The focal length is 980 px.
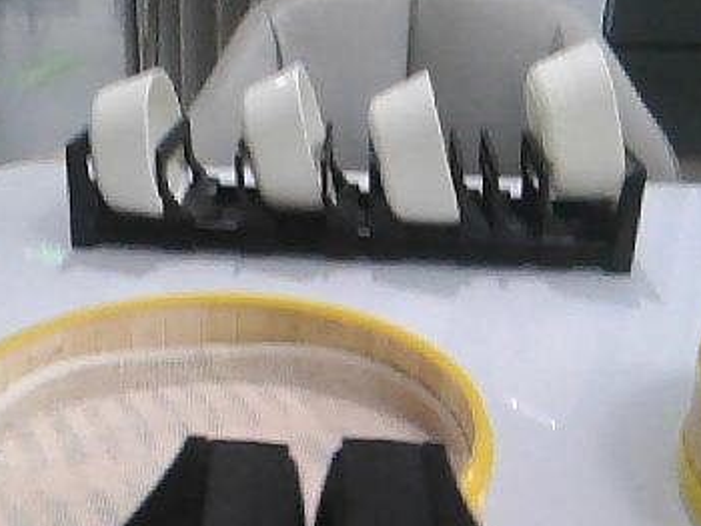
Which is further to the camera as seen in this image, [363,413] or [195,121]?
[195,121]

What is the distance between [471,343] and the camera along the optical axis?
23.44 inches

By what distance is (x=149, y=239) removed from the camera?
710mm

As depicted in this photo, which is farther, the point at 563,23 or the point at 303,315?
the point at 563,23

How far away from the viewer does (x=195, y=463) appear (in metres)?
0.106

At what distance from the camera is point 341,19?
103.3 cm

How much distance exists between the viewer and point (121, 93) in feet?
2.311

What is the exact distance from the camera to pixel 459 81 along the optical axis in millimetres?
1036

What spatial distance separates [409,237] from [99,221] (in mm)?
225

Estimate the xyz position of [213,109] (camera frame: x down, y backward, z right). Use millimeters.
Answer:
(-151, -960, -134)

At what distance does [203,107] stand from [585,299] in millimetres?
459

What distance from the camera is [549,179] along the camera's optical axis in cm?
70.6

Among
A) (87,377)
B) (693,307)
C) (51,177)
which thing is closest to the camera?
(87,377)

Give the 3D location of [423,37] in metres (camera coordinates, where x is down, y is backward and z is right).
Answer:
(-0.239, -1.050, 0.077)

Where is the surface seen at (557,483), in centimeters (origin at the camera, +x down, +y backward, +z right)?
(10.3, -46.1, 9.7)

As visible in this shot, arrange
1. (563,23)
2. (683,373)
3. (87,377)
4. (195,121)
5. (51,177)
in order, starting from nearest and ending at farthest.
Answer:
(87,377)
(683,373)
(51,177)
(195,121)
(563,23)

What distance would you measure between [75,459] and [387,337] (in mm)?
151

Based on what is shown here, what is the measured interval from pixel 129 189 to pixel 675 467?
412 mm

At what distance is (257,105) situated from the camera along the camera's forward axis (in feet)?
2.320

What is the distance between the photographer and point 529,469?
0.471m

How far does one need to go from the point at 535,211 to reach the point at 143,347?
0.355m

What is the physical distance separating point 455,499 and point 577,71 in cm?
62.0

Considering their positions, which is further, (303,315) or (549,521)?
(303,315)
